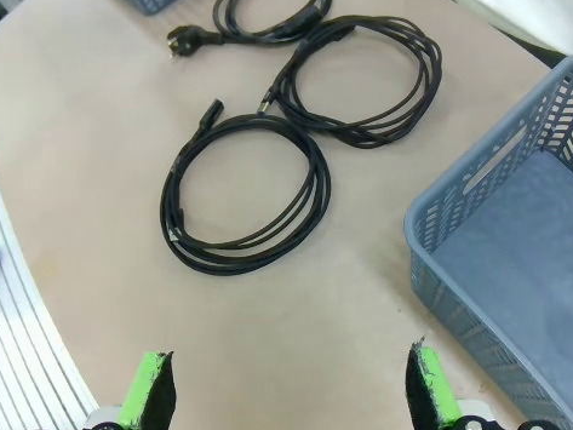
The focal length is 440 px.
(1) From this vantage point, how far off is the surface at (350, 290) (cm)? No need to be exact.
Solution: 37
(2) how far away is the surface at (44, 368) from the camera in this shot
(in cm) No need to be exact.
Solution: 55
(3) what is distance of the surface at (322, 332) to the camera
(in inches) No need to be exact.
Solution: 14
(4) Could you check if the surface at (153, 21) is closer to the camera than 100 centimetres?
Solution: Yes.
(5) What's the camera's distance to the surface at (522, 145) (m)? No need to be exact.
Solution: 0.33
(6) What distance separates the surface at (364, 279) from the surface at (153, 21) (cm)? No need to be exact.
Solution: 46
